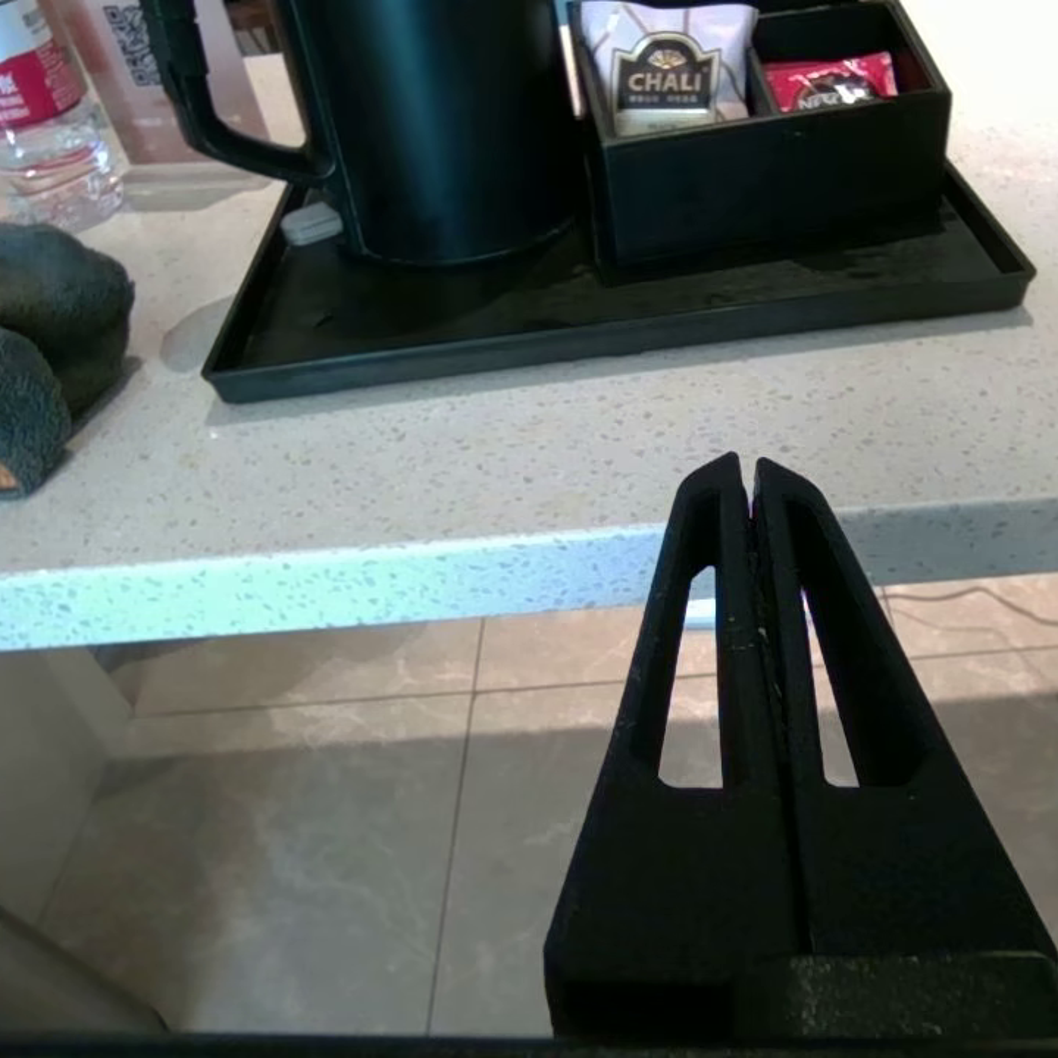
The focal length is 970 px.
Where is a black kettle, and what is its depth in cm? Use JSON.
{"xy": [438, 156], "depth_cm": 44.2}
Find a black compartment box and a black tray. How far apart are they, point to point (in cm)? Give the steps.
Black compartment box: at (764, 181), depth ~ 46.2 cm
Black tray: at (341, 325), depth ~ 44.5 cm
Gap in the image plane ~ 20.9 cm
Depth gap = 46.2 - 44.5 = 1.7 cm
Distance = sqrt(gap in the image plane**2 + depth gap**2) = sqrt(20.9**2 + 1.7**2) = 21.0 cm
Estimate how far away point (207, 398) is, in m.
0.412
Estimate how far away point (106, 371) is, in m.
0.412
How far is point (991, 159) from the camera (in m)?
0.541
